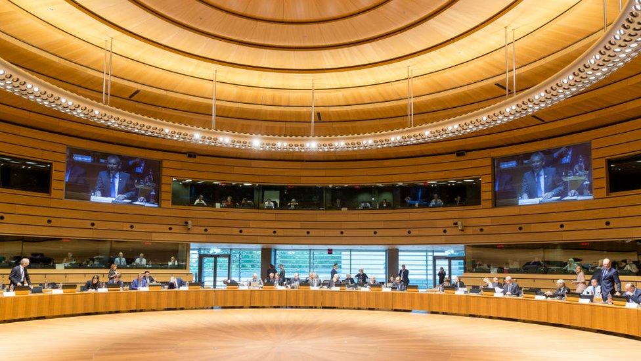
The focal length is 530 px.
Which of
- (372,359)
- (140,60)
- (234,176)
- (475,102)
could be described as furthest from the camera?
(234,176)

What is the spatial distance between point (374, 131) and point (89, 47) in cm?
859

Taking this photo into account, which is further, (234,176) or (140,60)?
(234,176)

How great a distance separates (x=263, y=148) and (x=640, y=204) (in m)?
9.19

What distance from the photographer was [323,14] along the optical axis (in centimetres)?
916

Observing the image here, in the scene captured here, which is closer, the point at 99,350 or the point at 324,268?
the point at 99,350

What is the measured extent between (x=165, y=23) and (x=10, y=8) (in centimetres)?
250

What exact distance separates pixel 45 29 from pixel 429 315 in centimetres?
1075

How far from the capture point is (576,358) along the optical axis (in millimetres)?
7957

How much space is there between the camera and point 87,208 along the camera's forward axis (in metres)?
15.3

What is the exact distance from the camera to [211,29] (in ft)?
31.9

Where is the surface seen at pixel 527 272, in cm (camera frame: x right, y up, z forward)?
(598, -265, 1516)

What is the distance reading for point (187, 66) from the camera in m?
11.7

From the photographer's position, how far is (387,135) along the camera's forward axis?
12023 mm

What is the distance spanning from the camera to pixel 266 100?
14383 mm

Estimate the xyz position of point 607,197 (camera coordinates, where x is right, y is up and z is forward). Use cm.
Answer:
(727, -43, 1332)

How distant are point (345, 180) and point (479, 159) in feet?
14.9

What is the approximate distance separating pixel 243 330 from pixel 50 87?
5765 millimetres

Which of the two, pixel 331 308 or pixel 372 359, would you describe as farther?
pixel 331 308

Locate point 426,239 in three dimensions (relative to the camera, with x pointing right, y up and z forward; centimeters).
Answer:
(343, -189, 1700)

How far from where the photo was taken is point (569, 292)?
1158 cm

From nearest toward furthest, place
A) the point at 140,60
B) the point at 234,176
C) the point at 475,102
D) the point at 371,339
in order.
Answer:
the point at 371,339, the point at 140,60, the point at 475,102, the point at 234,176

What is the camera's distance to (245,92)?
45.1ft
